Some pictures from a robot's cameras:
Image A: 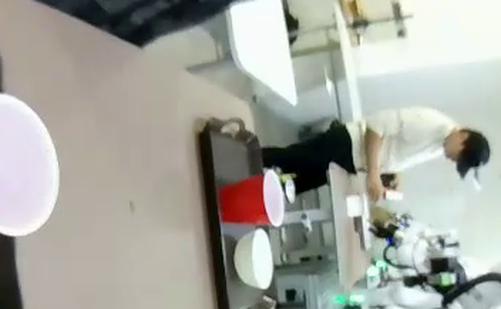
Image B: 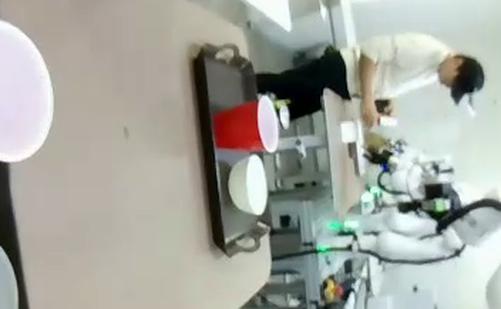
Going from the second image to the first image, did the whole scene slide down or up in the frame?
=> down
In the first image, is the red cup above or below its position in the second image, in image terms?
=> below
